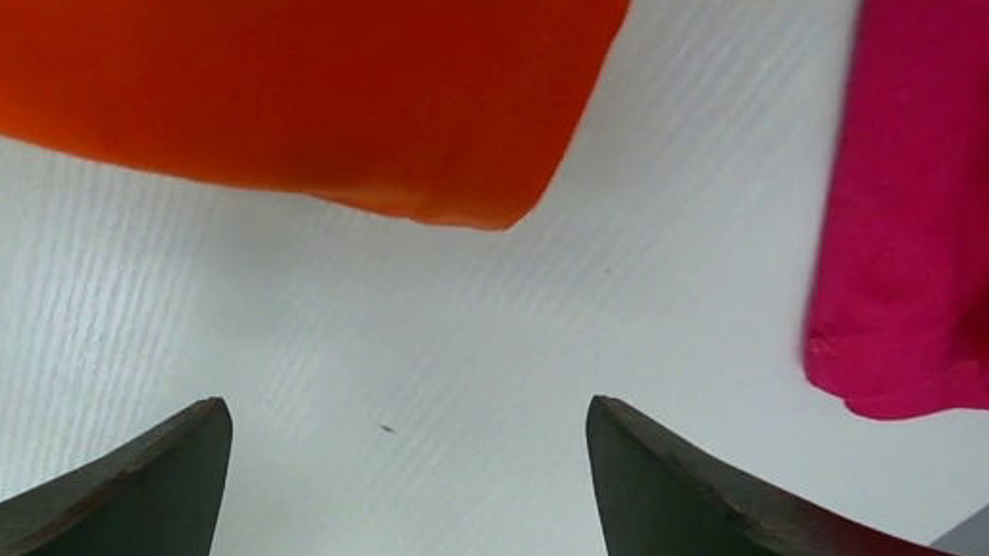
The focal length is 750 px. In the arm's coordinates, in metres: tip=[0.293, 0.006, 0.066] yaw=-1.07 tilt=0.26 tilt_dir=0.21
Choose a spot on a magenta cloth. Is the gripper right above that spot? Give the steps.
Magenta cloth: at (916, 320)
Going straight down, the gripper lands at: (390, 264)
Offset right in the image: about 0.140 m
Offset up in the image: about -0.016 m
Image right, in the arm's axes = (cos(yaw), sin(yaw)) = (cos(-1.07), sin(-1.07)) = (0.480, -0.877)
Image up, in the arm's axes = (-sin(yaw), cos(yaw)) = (0.877, 0.480)
Move = offset right * image right + offset up * image up = 0.140 * (0.480, -0.877) + (-0.016) * (0.877, 0.480) = (0.053, -0.130) m
New position = tip + move = (0.293, 0.006) + (0.053, -0.130) = (0.346, -0.124) m
Distance to move = sqrt(0.053^2 + (-0.130)^2) = 0.140 m
Lined up (within 0.02 m)? 0.140 >= 0.02, so no
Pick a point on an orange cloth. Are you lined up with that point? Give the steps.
Orange cloth: at (374, 31)
Going straight down, the gripper lands at: (390, 264)
Offset right in the image: about -0.003 m
Offset up in the image: about 0.062 m
Image right, in the arm's axes = (cos(yaw), sin(yaw)) = (cos(-1.07), sin(-1.07)) = (0.480, -0.877)
Image up, in the arm's axes = (-sin(yaw), cos(yaw)) = (0.877, 0.480)
Move = offset right * image right + offset up * image up = -0.003 * (0.480, -0.877) + 0.062 * (0.877, 0.480) = (0.053, 0.032) m
New position = tip + move = (0.293, 0.006) + (0.053, 0.032) = (0.346, 0.038) m
Distance to move = sqrt(0.053^2 + 0.032^2) = 0.062 m
Lined up (within 0.02 m)? 0.062 >= 0.02, so no
